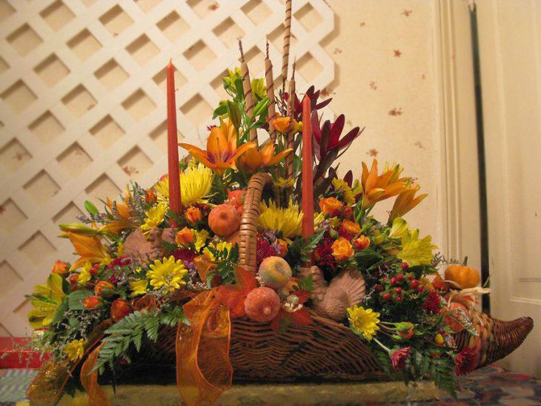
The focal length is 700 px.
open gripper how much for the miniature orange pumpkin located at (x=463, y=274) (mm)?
about 51 mm
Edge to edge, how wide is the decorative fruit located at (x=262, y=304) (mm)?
about 44 mm
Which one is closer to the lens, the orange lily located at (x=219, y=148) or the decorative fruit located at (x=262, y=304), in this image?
the decorative fruit
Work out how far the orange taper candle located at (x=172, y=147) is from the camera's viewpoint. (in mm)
about 993 mm
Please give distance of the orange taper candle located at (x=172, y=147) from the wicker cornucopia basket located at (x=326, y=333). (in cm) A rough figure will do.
about 34 cm
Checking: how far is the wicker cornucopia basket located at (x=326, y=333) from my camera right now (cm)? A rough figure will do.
about 91 cm
